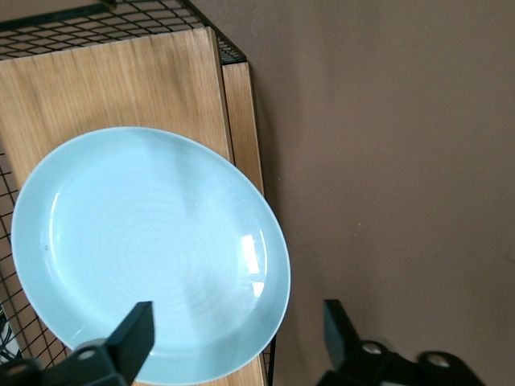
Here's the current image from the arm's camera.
**Quick one: gripper-relative move to the plate at (131, 215), all three components?**
Left 2.7 in, up 1.7 in, forward 1.5 in

